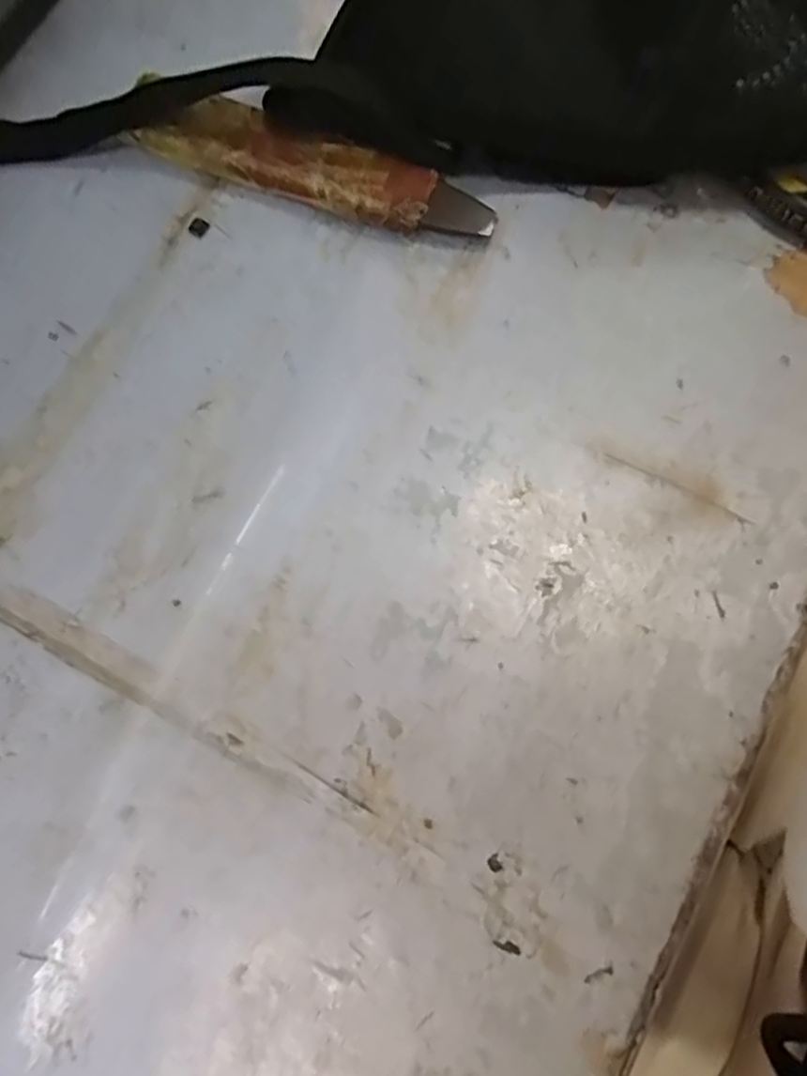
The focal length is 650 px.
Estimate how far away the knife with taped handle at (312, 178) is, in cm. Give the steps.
Endpoints: (144, 128), (489, 237)
Real size ≈ 17.3 cm
Apparent size = √((489 - 144)² + (237 - 128)²) = 362 px
Depth = focal length · real size / apparent size = 650 · 17.3 / 362 = 31.1 cm
